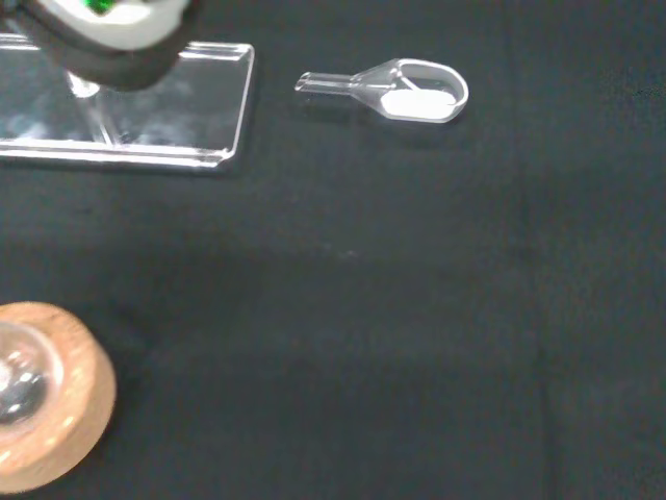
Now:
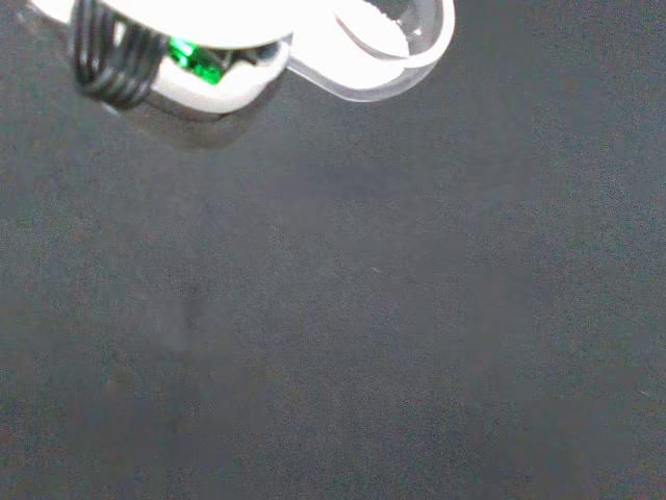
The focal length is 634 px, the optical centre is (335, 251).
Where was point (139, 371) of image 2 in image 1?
[506, 256]
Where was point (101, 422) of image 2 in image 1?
[491, 283]
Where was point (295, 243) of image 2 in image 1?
[583, 179]
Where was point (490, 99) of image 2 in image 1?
out of view
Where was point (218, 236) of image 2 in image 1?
[533, 181]
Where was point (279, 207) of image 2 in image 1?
[568, 159]
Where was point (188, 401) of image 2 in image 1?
[538, 271]
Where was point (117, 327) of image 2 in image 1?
[487, 235]
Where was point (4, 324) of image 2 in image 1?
[428, 237]
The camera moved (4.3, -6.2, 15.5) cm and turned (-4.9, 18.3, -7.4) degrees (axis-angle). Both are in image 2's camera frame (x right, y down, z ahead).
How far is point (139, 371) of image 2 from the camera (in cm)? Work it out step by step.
Same point in image 1: (506, 256)
Lens distortion: small
Without the rotation = (506, 256) rotated by (4.9, -18.3, 7.4) degrees = (302, 211)
Parallax in x = 302 − 139 = 163 px
Pixels from centre = 302 − 335 = -33 px
Depth = (focal length × move right − pixels from centre × move ahead) ÷ parallax = (634 × 4.3 − (-33) × 15.5) ÷ 163 = (2726.2 − (-511.5)) ÷ 163 = 3237.7 ÷ 163 = 19.9 cm
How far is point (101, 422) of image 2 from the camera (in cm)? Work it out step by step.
Same point in image 1: (491, 283)
Lens distortion: small
Without the rotation = (491, 283) rotated by (4.9, -18.3, 7.4) degrees = (284, 235)
Parallax in y = 235 − 422 = -187 px
Pixels from centre = 235 − 251 = -16 px
Depth = (focal length × move down − pixels from centre × move ahead) ÷ parallax = (634 × (-6.2) − (-16) × 15.5) ÷ (-187) = (-3930.8 − (-248)) ÷ (-187) = -3682.8 ÷ (-187) = 19.7 cm
